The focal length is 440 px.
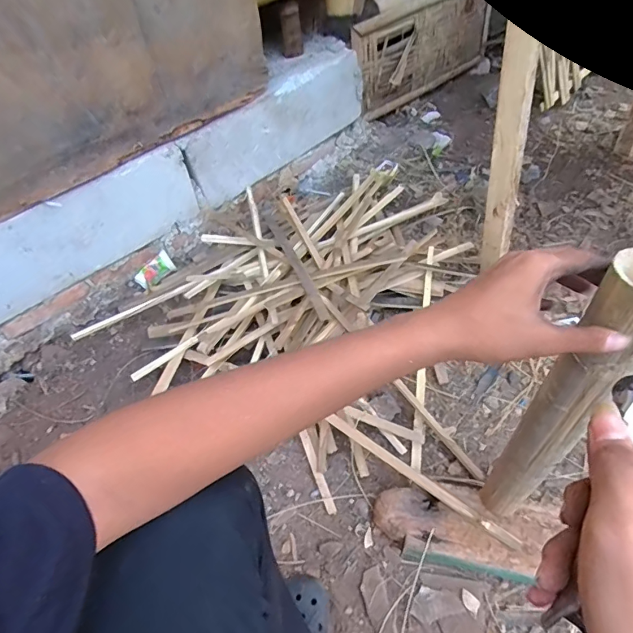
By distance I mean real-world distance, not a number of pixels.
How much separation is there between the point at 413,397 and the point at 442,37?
4.345ft

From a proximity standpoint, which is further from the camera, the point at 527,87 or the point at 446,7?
the point at 446,7

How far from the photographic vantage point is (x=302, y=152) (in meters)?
1.308

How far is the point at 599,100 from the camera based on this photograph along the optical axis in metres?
1.591

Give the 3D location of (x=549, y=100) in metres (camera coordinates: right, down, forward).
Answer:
(0.809, -0.752, 1.522)

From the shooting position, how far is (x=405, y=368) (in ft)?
1.005

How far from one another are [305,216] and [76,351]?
64.1cm

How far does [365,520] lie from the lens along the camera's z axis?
2.409 feet

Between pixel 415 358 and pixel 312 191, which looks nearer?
pixel 415 358

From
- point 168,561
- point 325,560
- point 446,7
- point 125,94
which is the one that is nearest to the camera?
point 168,561

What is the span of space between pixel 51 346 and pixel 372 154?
41.74 inches

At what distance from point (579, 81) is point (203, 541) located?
6.365 feet

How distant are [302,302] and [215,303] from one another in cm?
21.5

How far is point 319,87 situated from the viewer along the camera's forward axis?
123.4 cm

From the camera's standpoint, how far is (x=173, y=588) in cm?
27.6

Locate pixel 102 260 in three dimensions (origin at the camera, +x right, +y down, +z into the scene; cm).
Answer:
(-51.2, -13.4, 104.4)

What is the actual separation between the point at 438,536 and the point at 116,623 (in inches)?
20.93

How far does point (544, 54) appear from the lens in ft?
4.783

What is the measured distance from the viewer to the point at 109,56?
2.784 ft

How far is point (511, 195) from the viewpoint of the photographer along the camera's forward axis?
856mm

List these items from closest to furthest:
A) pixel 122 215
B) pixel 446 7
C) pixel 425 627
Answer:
1. pixel 425 627
2. pixel 122 215
3. pixel 446 7

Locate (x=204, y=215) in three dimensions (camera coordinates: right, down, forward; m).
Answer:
(-0.296, -0.269, 1.161)

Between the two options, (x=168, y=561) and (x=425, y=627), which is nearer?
(x=168, y=561)
